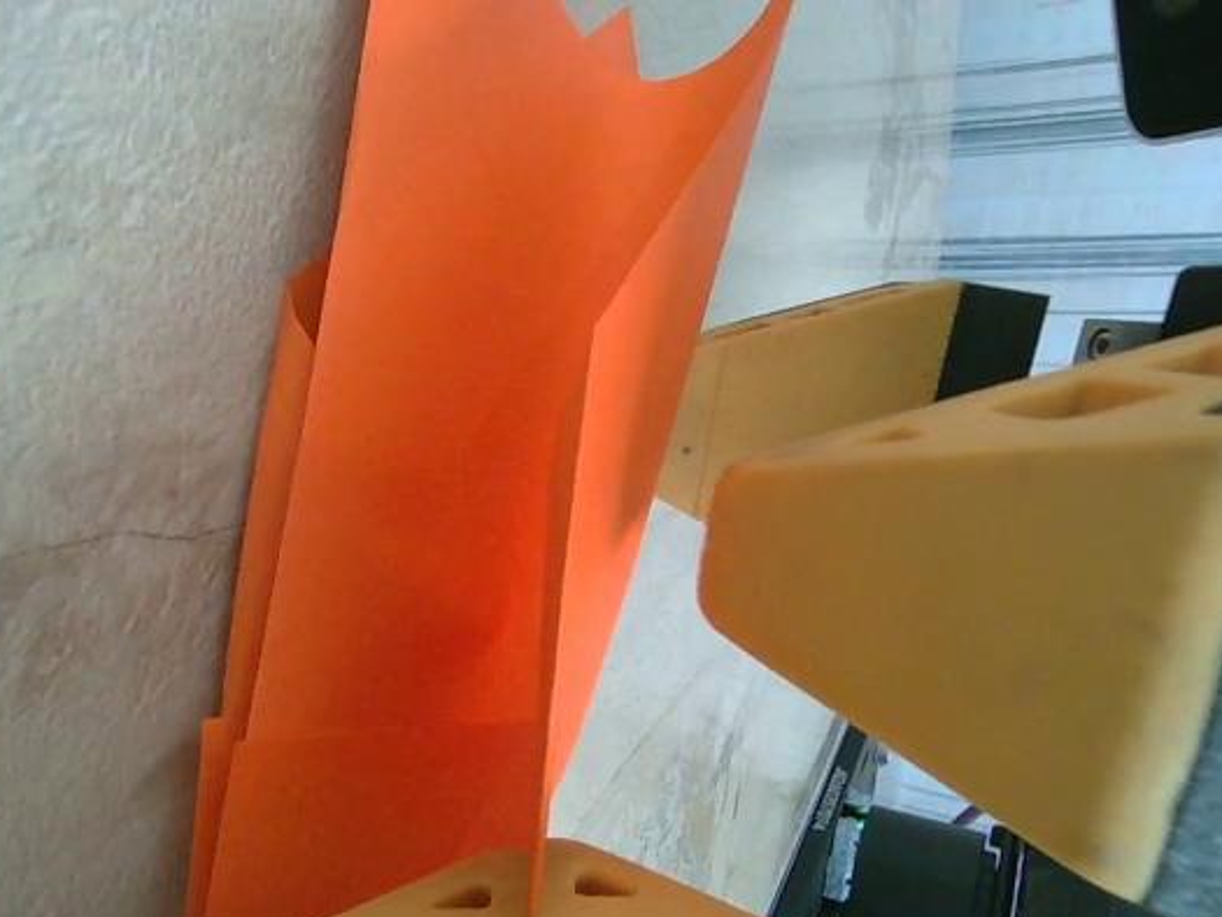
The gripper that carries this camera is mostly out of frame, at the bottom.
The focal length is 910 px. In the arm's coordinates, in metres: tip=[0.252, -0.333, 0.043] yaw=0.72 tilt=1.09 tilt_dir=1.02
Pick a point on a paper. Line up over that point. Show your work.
Paper: pixel (459, 536)
Spot straight below the gripper: (345, 828)
Error right in the image ≈ 0.021 m
Error up in the image ≈ 0.031 m
Image right, in the arm's axes = (cos(yaw), sin(yaw)) = (cos(0.72), sin(0.72)) = (0.752, 0.659)
Image up, in the arm's axes = (-sin(yaw), cos(yaw)) = (-0.659, 0.752)
Move = error right × image right + error up × image up = 0.021 × (0.752, 0.659) + 0.031 × (-0.659, 0.752) = (-0.005, 0.037) m
Target = tip + move = (0.252, -0.333) + (-0.005, 0.037) = (0.247, -0.296) m
Distance to move = √((-0.005)² + 0.037²) = 0.037 m
Lined up already (within 0.02 m)? 0.037 ≥ 0.02, so no
